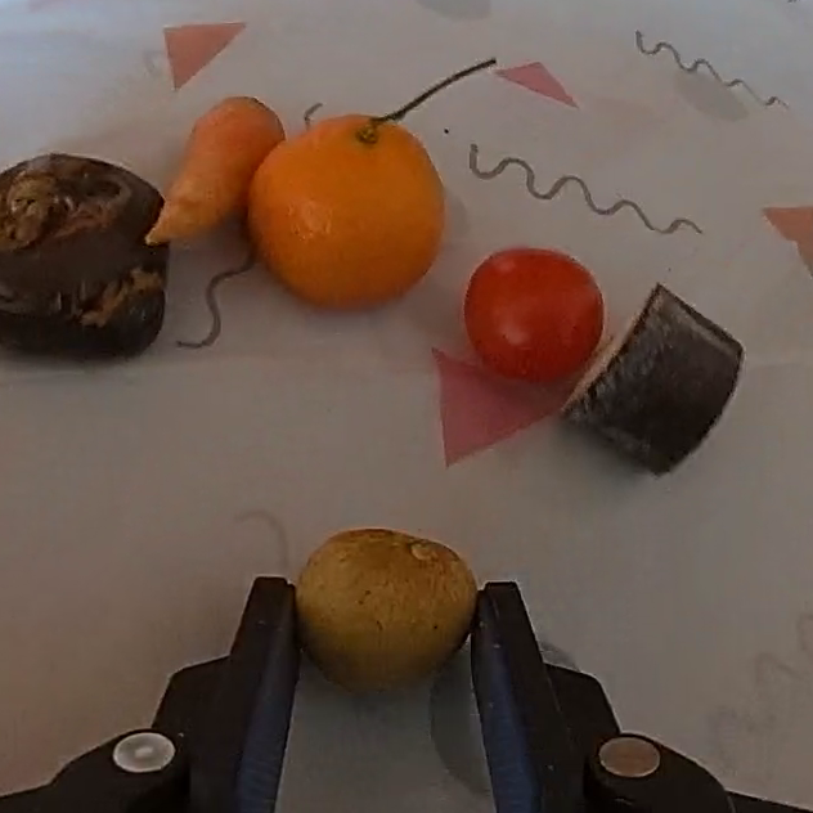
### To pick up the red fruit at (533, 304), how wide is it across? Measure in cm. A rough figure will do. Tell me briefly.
The estimated width of the red fruit at (533, 304) is 3 centimetres.

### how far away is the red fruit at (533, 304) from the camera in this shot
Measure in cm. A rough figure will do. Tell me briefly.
From the lens, the red fruit at (533, 304) is about 15 centimetres away.

